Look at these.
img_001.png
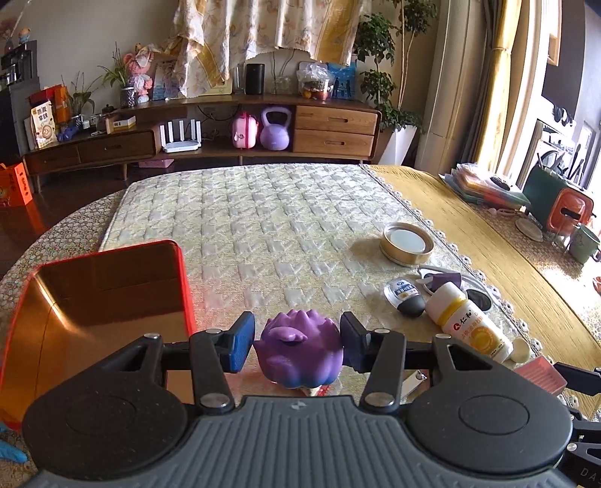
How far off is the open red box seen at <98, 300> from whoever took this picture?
9.9 in

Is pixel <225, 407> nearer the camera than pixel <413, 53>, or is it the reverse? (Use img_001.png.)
Pixel <225, 407>

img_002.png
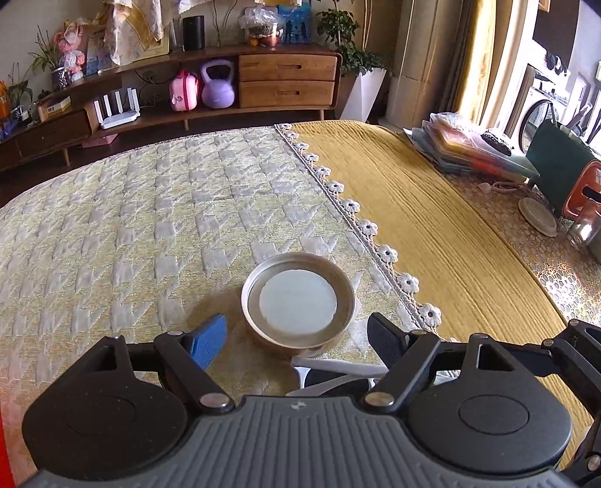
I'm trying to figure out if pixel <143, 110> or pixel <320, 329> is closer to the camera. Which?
Pixel <320, 329>

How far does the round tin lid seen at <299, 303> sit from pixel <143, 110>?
64.7 in

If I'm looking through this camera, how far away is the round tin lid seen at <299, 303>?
7.3 in

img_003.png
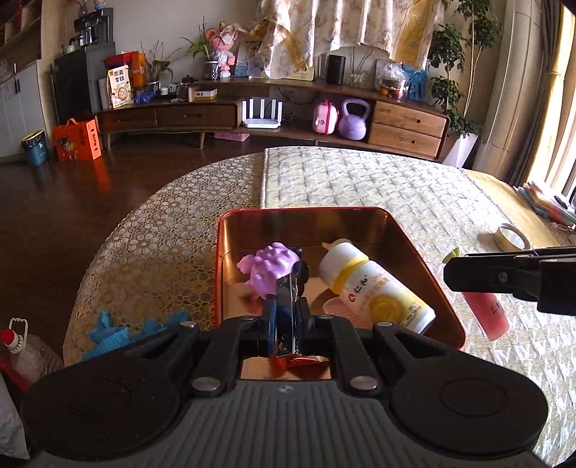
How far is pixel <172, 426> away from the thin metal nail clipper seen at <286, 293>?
4.2 in

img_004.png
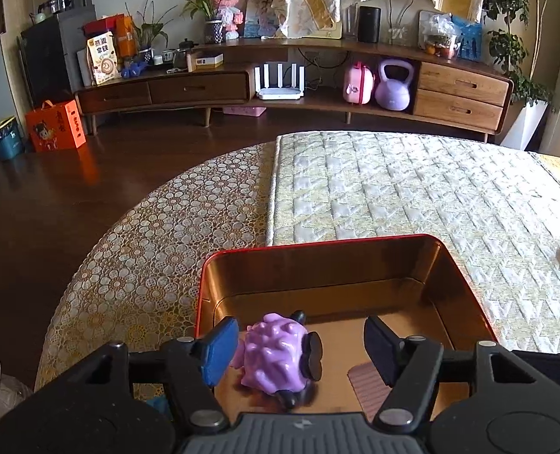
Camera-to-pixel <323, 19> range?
55.7 in

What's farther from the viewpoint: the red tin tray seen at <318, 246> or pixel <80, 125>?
Pixel <80, 125>

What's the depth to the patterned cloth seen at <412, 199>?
14.7 in

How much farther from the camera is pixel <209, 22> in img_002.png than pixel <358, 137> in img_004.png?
26.0 in

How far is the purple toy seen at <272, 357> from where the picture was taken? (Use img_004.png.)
6.8 in

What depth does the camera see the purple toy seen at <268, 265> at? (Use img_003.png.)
8.8 in

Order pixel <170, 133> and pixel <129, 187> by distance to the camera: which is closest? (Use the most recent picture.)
Pixel <129, 187>

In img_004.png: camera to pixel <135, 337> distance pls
9.6 in

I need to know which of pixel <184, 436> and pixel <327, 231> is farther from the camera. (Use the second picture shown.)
Pixel <327, 231>

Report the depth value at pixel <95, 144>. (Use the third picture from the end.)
50.7 in

